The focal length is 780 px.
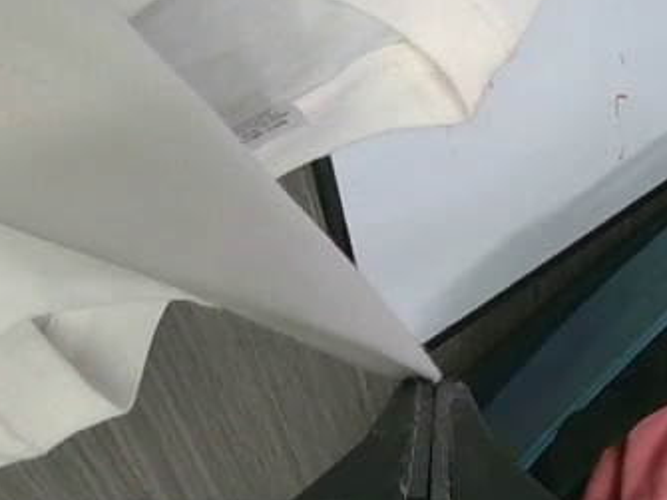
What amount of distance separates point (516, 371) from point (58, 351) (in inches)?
8.03

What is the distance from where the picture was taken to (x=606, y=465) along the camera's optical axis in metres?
0.298

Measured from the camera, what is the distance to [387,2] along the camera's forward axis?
0.819 feet

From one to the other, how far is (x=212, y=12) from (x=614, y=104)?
20.2cm

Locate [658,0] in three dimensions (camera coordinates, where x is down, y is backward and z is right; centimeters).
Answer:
(-11.3, -34.2, 14.6)

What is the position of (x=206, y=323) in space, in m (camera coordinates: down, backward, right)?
(0.025, -0.267, -0.041)

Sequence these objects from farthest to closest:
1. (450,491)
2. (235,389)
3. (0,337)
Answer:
(235,389), (0,337), (450,491)

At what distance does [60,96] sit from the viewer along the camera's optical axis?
0.179 m

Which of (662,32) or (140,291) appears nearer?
(140,291)

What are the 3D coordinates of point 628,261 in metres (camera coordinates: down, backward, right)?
(0.006, -0.382, 0.150)

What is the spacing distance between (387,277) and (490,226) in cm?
5.6

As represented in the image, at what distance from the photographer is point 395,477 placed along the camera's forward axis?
0.092 meters

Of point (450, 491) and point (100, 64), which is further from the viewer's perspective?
point (100, 64)

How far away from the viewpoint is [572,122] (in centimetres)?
33.5

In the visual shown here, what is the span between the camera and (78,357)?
0.230m

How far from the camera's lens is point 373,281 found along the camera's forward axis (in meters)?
0.298

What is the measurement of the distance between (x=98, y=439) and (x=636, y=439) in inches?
7.80

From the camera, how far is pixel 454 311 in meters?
0.331

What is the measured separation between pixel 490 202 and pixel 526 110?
40 mm

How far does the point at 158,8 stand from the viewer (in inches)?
8.64

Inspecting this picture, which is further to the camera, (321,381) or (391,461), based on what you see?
(321,381)

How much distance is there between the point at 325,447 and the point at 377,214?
10.0cm

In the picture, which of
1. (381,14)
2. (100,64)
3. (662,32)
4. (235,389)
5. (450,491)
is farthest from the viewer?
(662,32)
